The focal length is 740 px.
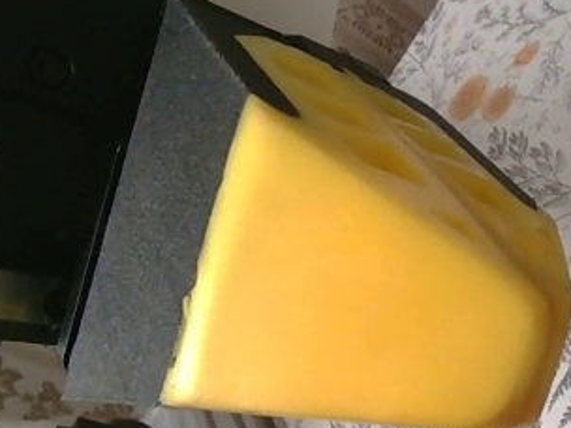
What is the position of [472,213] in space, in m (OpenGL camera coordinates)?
(0.021, 0.000, -0.083)

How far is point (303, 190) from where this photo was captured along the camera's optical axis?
2.92 inches

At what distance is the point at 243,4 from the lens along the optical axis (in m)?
0.141

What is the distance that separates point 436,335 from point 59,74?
0.076 metres

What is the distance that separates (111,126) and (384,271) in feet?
0.220

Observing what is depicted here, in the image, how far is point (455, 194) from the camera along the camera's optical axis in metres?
0.087

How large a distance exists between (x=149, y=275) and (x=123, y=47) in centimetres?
4.7

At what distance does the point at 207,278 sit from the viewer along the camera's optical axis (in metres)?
0.077

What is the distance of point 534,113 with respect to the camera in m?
0.457

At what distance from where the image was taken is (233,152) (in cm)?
7.7

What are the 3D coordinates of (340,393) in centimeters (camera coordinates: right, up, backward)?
(0.6, -1.8, -7.3)

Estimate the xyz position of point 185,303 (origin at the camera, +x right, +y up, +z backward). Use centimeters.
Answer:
(-1.0, -1.0, -8.0)

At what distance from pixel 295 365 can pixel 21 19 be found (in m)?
0.071

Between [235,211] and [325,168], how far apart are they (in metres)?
0.010

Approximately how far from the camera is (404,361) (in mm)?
72

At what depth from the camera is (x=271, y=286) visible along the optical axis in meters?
0.075

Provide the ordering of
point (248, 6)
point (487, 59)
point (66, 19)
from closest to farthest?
point (66, 19) → point (248, 6) → point (487, 59)

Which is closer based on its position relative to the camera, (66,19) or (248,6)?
(66,19)

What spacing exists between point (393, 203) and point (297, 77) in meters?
0.033

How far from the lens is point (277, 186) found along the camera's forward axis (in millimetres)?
75

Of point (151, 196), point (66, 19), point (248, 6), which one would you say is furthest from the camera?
point (248, 6)

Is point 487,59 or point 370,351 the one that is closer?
point 370,351

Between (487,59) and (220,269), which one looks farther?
(487,59)
